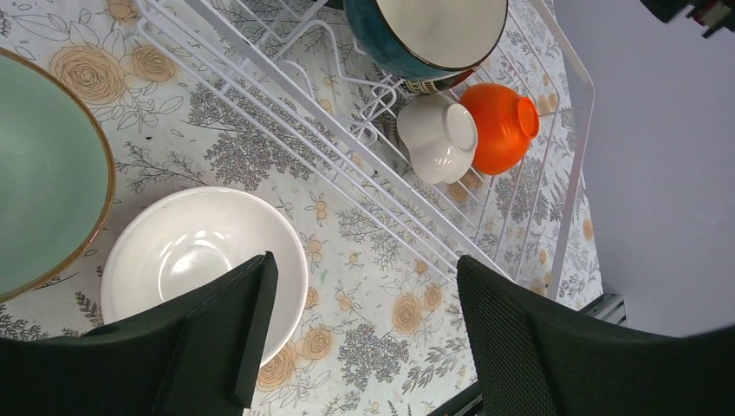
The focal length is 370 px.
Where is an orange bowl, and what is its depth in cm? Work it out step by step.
Location: (501, 126)
Edges: (493, 83), (512, 166)
Size in pixels = √((512 − 493)² + (166 − 83)²) = 85 px
Real size ≈ 9.8 cm
Distance from the camera = focal length × real size / size in pixels = 370 × 9.8 / 85 = 42.7 cm
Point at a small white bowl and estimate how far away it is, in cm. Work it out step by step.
Location: (440, 137)
Edges: (423, 95), (458, 180)
Size in pixels = √((458 − 423)² + (180 − 95)²) = 92 px
Real size ≈ 9.1 cm
Distance from the camera = focal length × real size / size in pixels = 370 × 9.1 / 92 = 36.6 cm
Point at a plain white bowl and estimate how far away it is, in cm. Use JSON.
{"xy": [204, 260], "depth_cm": 26.7}
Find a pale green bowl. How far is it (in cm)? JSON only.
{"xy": [43, 173], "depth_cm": 19.8}
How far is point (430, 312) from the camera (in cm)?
40.4
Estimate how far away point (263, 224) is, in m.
0.255
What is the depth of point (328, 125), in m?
0.214
